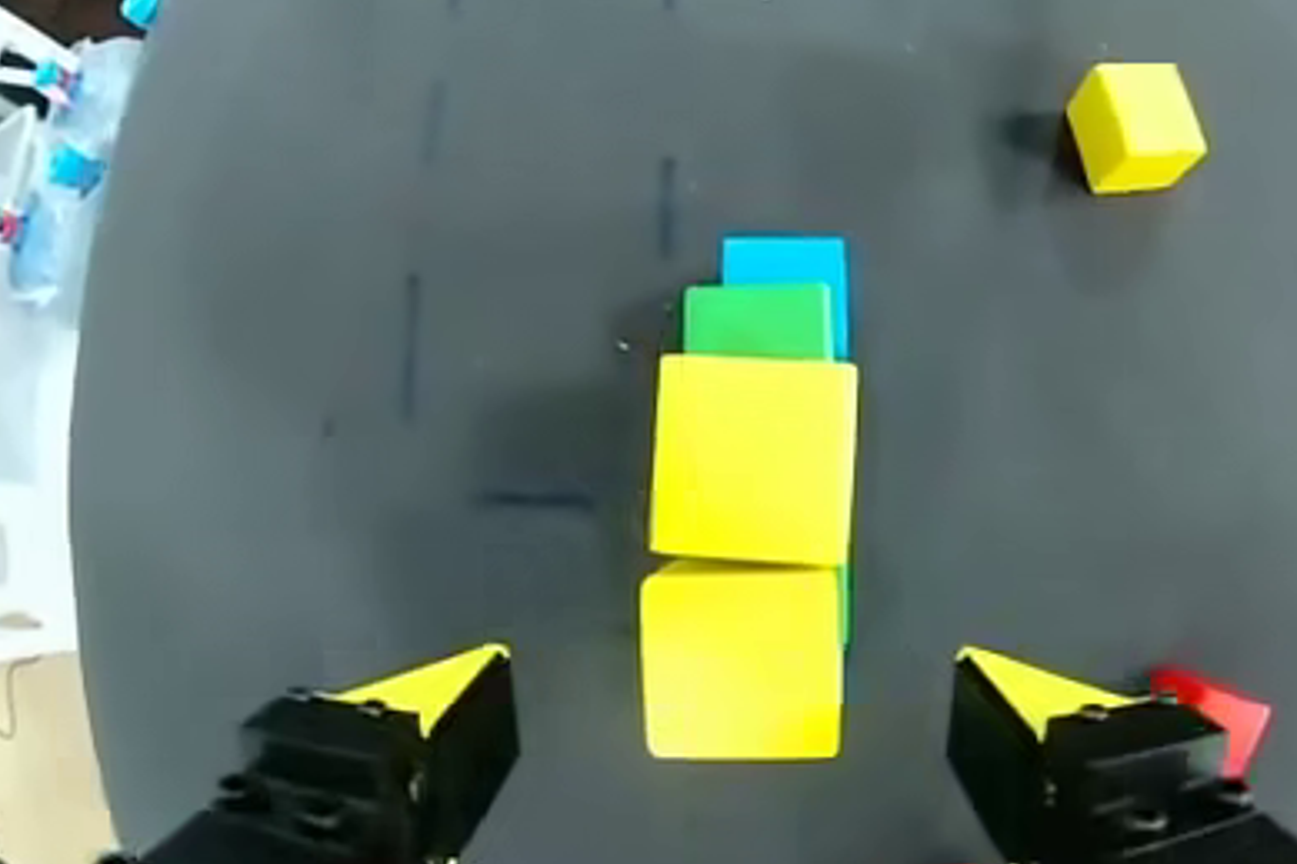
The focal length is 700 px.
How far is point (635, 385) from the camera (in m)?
0.201
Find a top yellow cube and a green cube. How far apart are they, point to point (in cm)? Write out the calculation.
Top yellow cube: at (1131, 115), depth ≈ 16.4 cm
Green cube: at (731, 318), depth ≈ 13.9 cm
Difference in the image plane ≈ 13.1 cm
Depth difference = 16.4 - 13.9 = 2.5 cm
Distance = sqrt(difference in the image plane^2 + depth difference^2) = sqrt(13.1^2 + 2.5^2) = 13.3 cm
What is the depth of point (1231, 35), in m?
0.194
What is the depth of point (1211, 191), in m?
0.189
